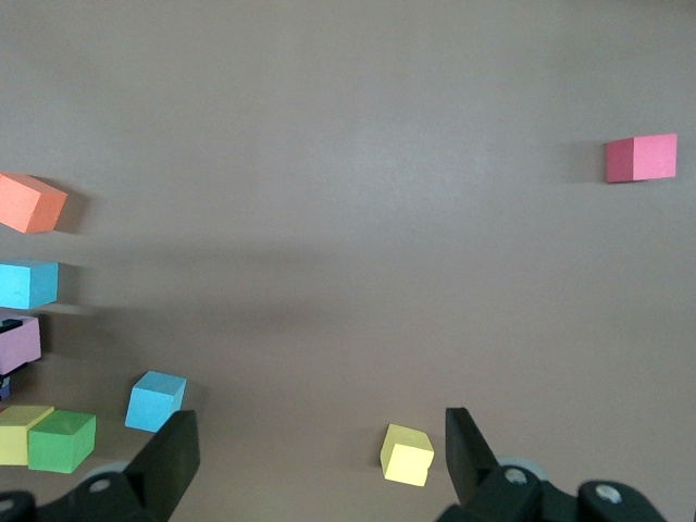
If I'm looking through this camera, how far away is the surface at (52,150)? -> Roughly 23.5 in
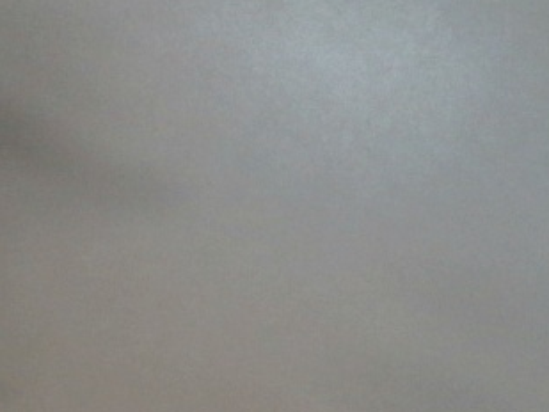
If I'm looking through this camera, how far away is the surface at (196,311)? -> Roughly 19.8 in
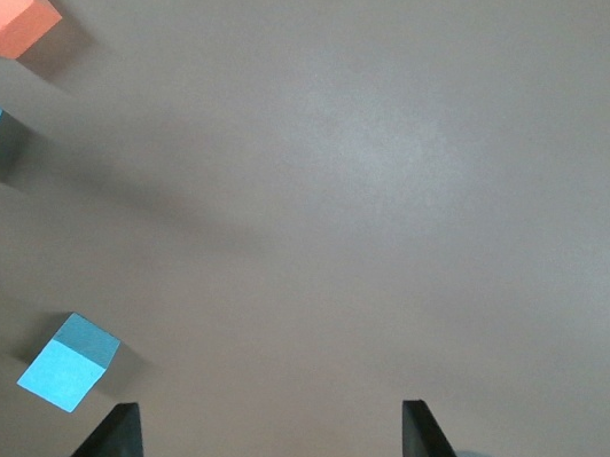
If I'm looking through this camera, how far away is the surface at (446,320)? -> Roughly 20.8 in
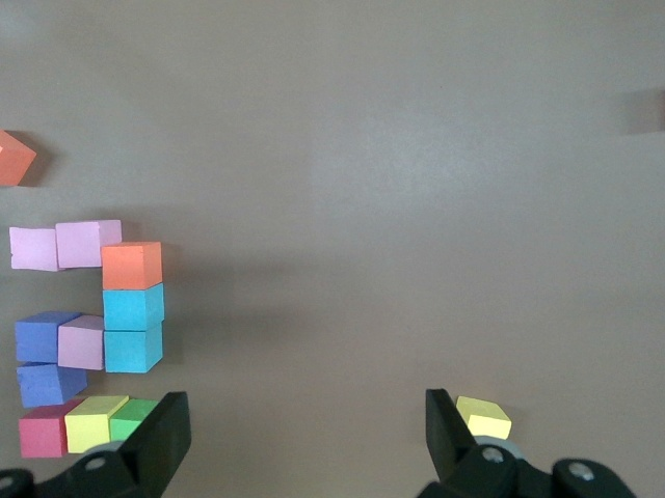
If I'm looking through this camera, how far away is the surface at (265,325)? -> Roughly 24.6 in
